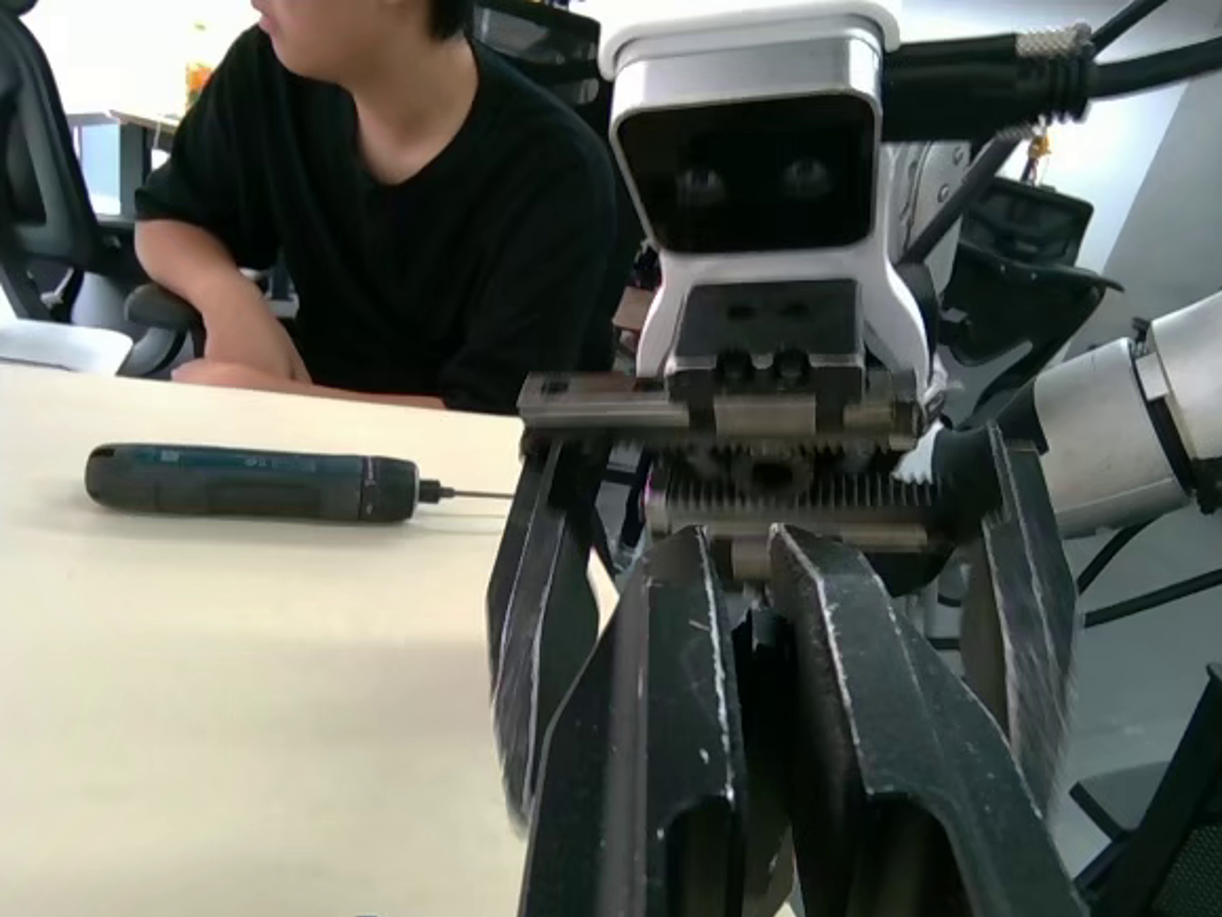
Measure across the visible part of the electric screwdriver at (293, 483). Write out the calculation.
True size ≈ 3.9 cm
Edges: (292, 519), (295, 451)
Apparent size = √((295 − 292)² + (519 − 451)²) = 68 px
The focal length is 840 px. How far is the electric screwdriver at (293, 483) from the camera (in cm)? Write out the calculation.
Distance = focal length × true size ÷ apparent size = 840 × 3.9 ÷ 68 = 48.2 cm
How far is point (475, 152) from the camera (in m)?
0.851
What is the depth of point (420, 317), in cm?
90.3
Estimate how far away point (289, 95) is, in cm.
86.2
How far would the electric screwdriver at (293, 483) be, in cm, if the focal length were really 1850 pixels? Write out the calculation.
Distance = focal length × true size ÷ apparent size = 1850 × 3.9 ÷ 68 = 106.1 cm
